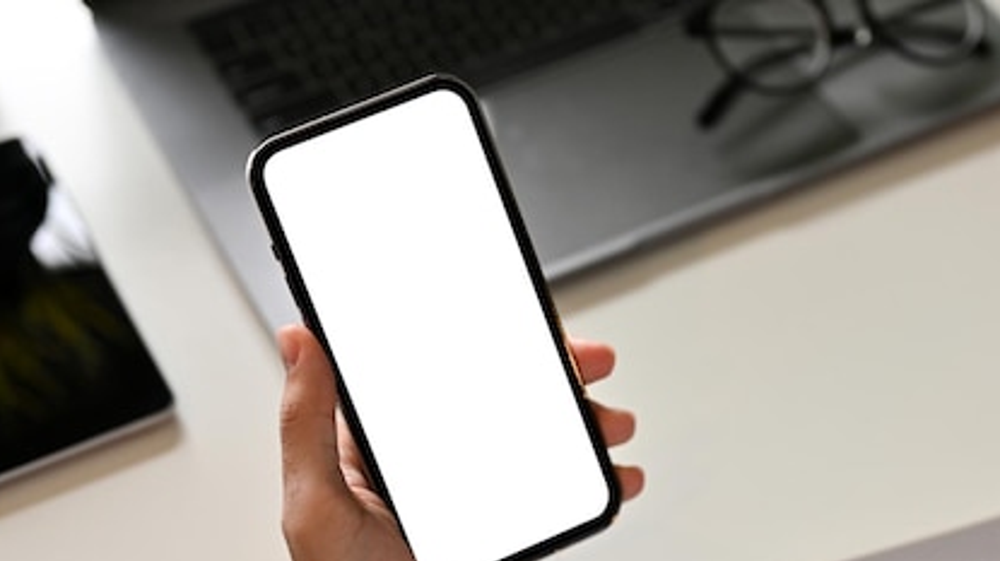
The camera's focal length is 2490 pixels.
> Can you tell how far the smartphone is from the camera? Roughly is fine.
Approximately 745 millimetres.
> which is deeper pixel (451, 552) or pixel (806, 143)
Pixel (806, 143).
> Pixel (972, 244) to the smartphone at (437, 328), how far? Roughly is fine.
Approximately 204 millimetres.
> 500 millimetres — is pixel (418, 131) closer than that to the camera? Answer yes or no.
No.
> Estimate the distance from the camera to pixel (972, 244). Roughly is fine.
Approximately 845 millimetres.
